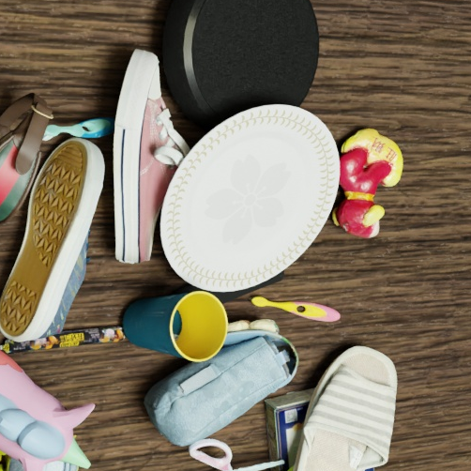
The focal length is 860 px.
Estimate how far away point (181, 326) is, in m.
0.959
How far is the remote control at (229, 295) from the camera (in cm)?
107.7
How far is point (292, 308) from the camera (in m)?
1.114
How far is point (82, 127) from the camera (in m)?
0.926
